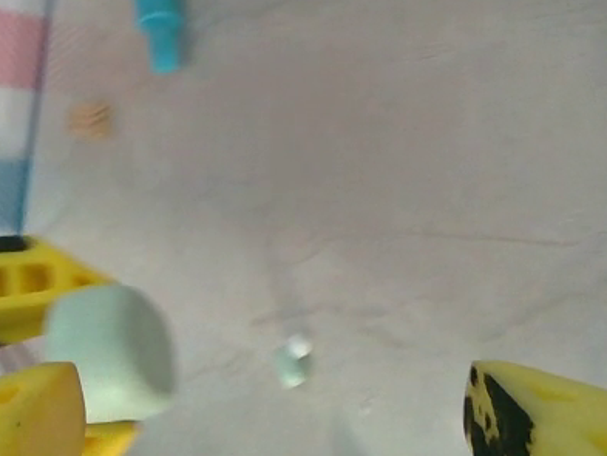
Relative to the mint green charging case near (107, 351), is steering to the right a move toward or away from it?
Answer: away from
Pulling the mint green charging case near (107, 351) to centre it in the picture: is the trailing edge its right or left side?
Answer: left
